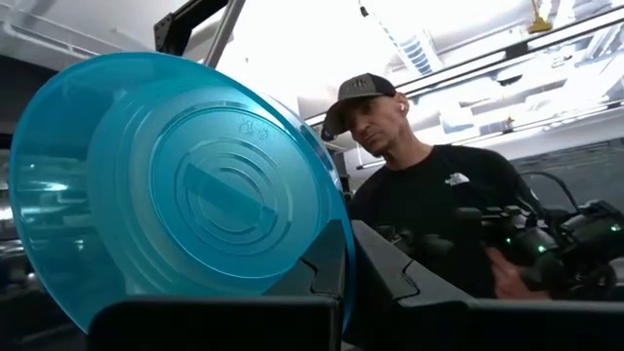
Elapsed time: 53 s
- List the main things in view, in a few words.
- Plastic bowl, gripper jaws, man, cap, ceiling lights, black equipment
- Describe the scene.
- A gripper holds a translucent plastic bowl up close to the camera. Behind it, a man in a cap and dark top looks down beside some black equipment with small green lights. Bright lights and pipes run across the ceiling above.
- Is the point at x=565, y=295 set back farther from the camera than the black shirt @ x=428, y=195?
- No.
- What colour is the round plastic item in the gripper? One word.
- Blue
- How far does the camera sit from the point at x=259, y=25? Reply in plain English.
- The estimated depth of the point at x=259, y=25 from the camera is 3075 millimeters.
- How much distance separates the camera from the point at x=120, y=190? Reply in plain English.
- The point at x=120, y=190 sits 145 millimeters from the camera.
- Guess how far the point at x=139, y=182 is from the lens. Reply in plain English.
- The point at x=139, y=182 is at a depth of 144 millimeters.
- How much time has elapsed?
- 53 seconds
